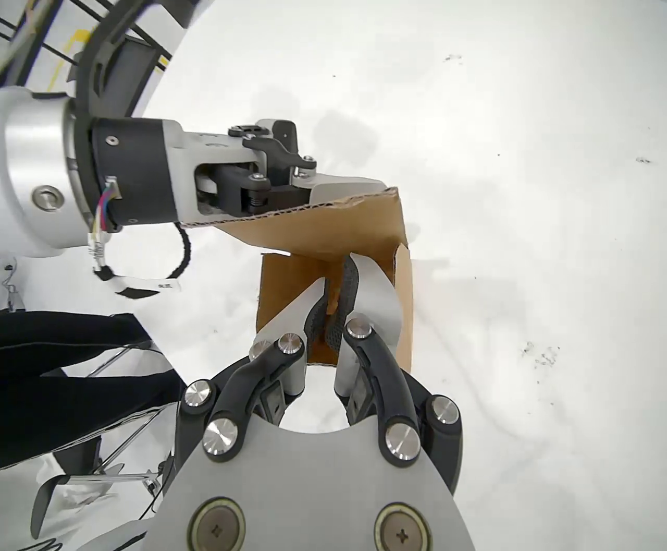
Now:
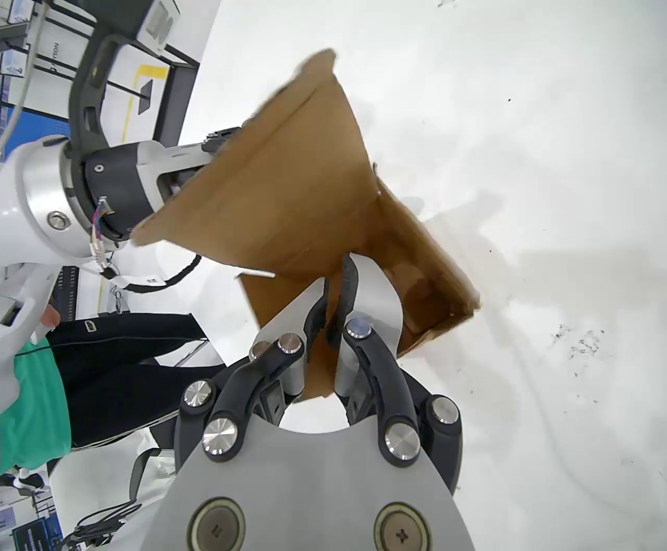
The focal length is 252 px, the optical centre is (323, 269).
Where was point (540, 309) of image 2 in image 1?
[512, 328]
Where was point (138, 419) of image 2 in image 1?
[44, 441]
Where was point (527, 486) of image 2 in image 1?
[497, 479]
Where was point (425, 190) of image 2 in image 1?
[422, 218]
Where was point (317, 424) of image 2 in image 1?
hidden
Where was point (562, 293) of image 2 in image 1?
[530, 316]
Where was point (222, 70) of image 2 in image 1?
[209, 58]
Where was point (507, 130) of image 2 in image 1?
[495, 178]
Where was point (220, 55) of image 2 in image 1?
[208, 42]
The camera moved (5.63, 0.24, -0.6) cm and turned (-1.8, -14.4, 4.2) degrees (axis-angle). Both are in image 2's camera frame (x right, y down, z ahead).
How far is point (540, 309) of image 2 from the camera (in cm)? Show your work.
Same point in image 1: (512, 328)
Lens distortion: too large to triangulate
Depth ≈ 15.8 cm
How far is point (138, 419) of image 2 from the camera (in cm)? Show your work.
Same point in image 1: (44, 441)
Lens distortion: too large to triangulate
Depth ≈ 71.4 cm
